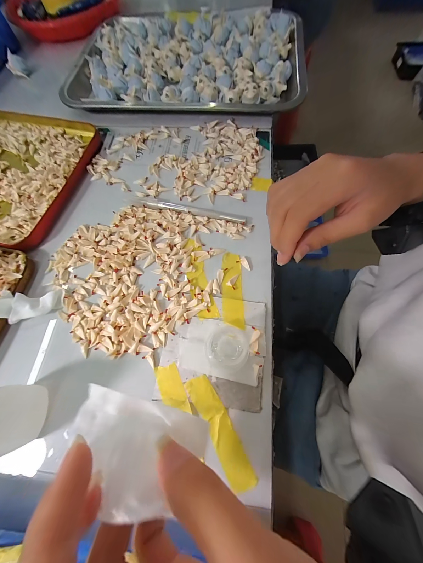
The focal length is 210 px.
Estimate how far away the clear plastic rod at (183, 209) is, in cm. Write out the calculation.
Edges: (131, 200), (247, 220)
Real size ≈ 13.5 cm
Apparent size = √((247 - 131)² + (220 - 200)²) = 118 px
Depth = focal length × real size / apparent size = 210 × 13.5 / 118 = 24.0 cm
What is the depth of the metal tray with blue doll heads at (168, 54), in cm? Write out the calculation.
Edges: (61, 84), (306, 84)
Real size ≈ 39.4 cm
Apparent size = 306 - 61 = 245 px
Depth = focal length × real size / apparent size = 210 × 39.4 / 245 = 33.8 cm
